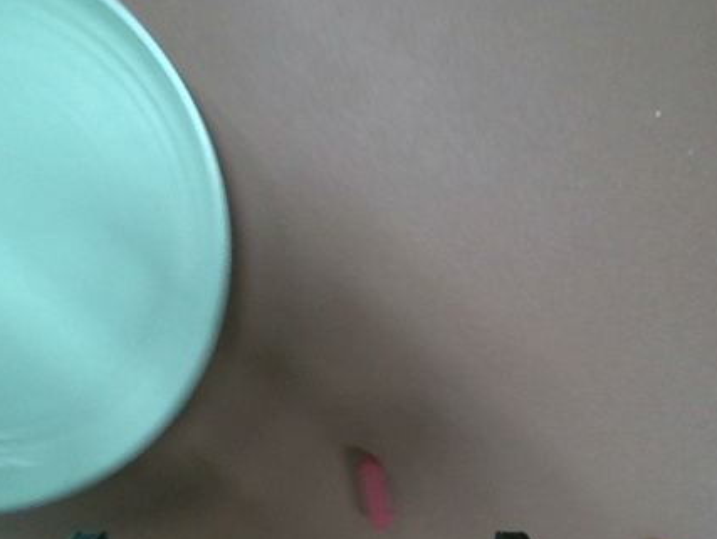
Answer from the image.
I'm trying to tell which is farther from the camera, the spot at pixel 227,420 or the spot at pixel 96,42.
The spot at pixel 227,420.
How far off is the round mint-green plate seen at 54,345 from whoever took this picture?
23.5 centimeters.
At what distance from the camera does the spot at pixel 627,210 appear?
24.3 centimeters.
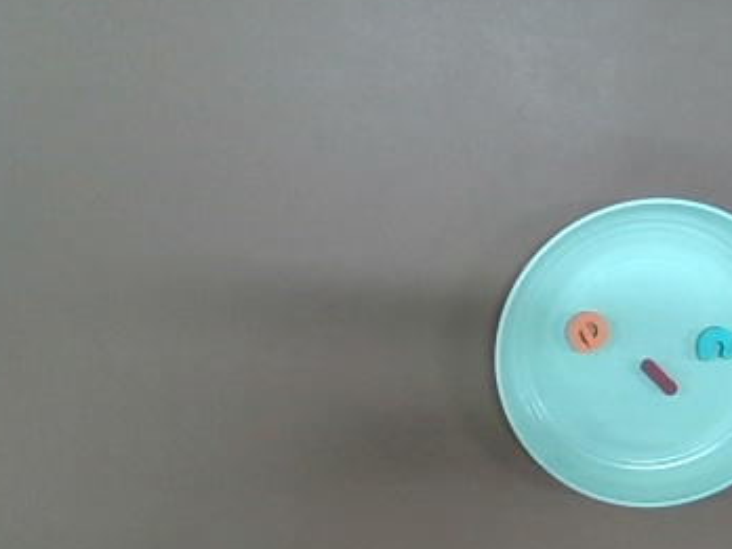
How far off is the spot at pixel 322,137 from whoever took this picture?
51.8 centimeters.
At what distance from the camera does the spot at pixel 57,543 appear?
58.4 centimeters.
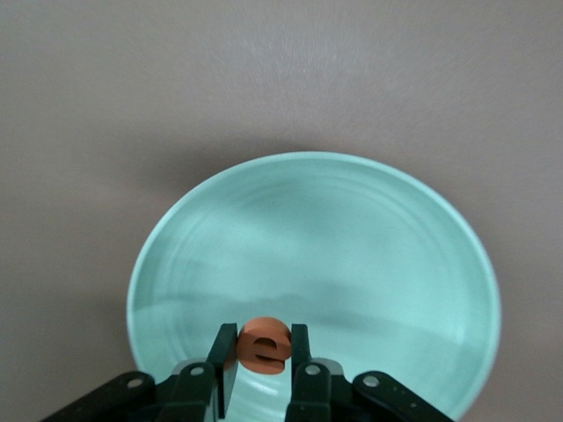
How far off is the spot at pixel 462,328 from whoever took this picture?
18.9 centimeters.
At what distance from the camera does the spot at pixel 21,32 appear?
17.5 centimeters.
